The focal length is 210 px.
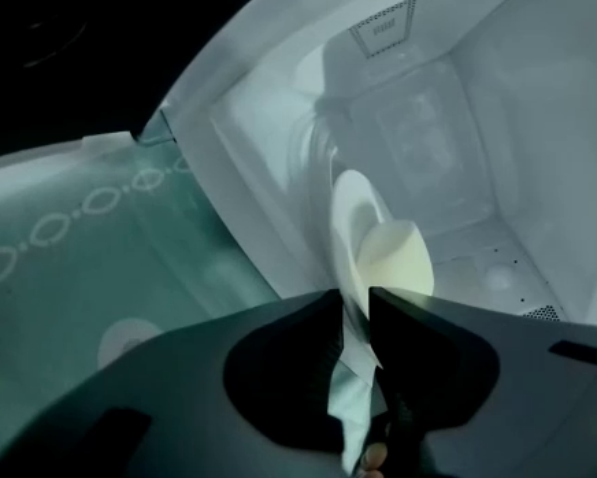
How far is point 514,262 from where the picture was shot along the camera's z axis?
0.609 ft

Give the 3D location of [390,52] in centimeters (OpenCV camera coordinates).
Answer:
(9.8, -21.5, 16.3)

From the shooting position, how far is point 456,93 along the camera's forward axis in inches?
7.48

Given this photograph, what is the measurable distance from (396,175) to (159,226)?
1.048 ft

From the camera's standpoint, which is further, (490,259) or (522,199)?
(490,259)

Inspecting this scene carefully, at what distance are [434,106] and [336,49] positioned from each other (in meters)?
0.201

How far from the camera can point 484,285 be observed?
0.201 m

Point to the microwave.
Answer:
(567, 118)

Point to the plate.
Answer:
[348,207]

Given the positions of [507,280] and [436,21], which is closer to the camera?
[436,21]

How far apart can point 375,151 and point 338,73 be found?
0.519ft

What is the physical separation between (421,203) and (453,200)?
0.058m

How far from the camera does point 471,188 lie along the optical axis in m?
0.256

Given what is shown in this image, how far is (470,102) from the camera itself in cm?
18.3

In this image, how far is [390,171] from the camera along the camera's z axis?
0.300 metres

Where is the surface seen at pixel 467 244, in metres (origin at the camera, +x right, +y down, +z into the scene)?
(0.261, 0.021, 0.261)

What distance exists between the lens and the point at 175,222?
3.83 inches

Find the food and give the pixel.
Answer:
[397,258]

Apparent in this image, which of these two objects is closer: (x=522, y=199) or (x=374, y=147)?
(x=522, y=199)

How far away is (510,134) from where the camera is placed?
0.143m
